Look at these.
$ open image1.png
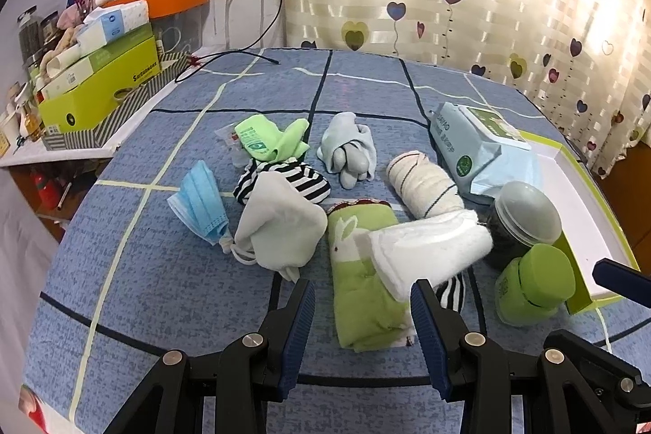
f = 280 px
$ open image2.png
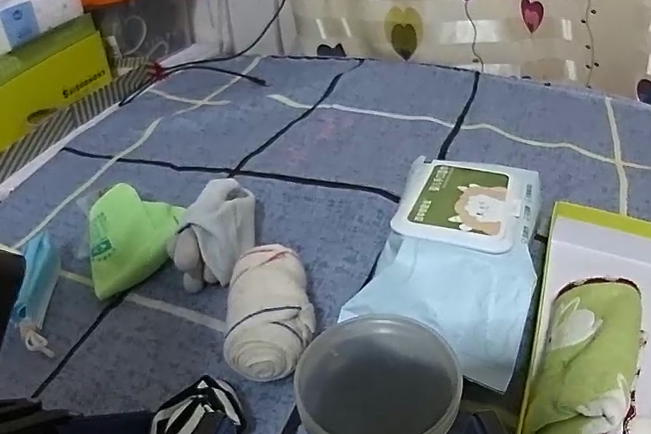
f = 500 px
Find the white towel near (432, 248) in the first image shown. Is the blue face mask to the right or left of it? left
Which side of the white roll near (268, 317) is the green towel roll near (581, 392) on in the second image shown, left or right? right
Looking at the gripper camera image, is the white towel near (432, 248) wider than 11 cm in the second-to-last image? no
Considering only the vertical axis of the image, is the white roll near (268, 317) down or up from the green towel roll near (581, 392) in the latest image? up
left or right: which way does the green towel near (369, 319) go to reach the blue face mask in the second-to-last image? left
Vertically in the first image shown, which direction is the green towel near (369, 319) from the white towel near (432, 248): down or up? down
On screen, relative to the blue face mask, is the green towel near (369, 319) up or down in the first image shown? down
